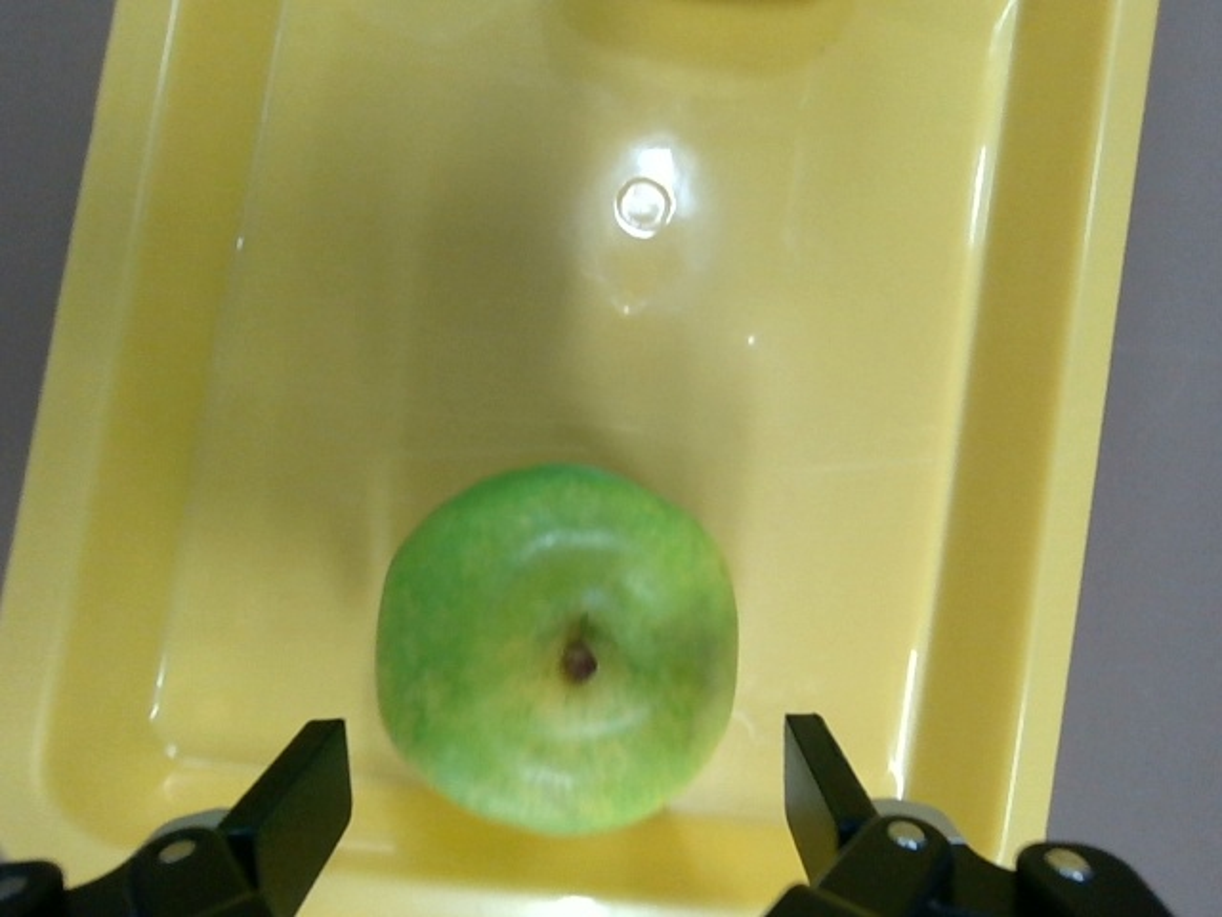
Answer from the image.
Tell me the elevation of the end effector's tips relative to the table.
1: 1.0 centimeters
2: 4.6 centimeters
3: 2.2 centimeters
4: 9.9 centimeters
2
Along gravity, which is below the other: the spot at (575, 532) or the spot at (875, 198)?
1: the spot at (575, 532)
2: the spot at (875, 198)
2
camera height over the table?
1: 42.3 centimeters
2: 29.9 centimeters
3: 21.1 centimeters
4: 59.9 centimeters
3
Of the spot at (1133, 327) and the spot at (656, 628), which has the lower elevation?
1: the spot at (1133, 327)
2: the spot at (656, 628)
1
